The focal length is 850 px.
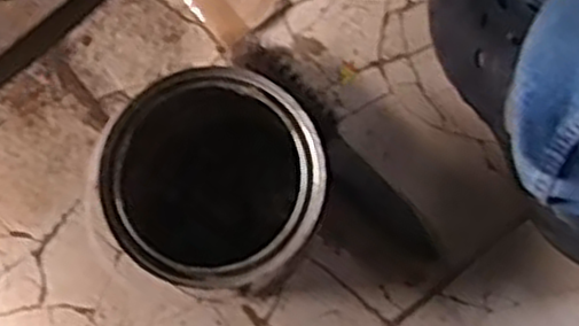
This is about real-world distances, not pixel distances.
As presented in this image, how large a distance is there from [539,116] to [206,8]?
0.305 meters

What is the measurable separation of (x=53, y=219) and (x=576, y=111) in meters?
0.425

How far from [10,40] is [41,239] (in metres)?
0.272

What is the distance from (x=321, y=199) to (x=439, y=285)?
0.596 feet

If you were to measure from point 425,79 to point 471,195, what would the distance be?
0.107 meters

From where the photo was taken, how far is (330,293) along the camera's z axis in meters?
0.701

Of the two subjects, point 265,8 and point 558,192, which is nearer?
point 558,192

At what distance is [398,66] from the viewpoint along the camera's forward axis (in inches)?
29.37

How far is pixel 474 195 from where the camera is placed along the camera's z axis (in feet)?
2.348

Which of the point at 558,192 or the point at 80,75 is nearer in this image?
the point at 558,192

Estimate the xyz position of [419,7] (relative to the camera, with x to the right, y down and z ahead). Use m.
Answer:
(0.116, -0.139, 0.762)

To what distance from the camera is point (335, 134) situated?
0.694 meters

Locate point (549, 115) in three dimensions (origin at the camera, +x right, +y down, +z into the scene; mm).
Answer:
(179, -33, 597)

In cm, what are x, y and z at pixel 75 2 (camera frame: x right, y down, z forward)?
(-12.7, -9.5, 49.5)

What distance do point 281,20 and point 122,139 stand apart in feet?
0.775

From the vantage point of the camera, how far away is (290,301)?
0.700 m

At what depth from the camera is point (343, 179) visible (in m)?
0.701

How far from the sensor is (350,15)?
0.760m

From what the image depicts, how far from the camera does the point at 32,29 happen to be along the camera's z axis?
0.486m

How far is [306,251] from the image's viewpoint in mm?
704
